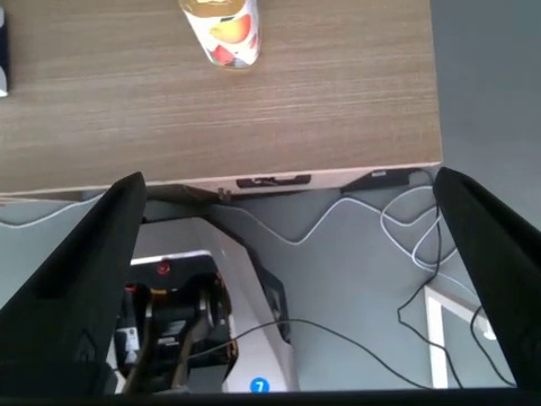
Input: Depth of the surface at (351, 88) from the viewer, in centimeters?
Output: 40.0 cm
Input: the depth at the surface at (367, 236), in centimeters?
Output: 113.7 cm
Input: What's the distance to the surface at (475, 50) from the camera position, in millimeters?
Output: 1122 mm
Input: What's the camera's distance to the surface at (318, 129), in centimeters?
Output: 39.9 cm
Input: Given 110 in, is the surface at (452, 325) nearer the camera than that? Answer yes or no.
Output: Yes
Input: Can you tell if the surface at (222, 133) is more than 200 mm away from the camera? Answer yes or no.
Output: Yes
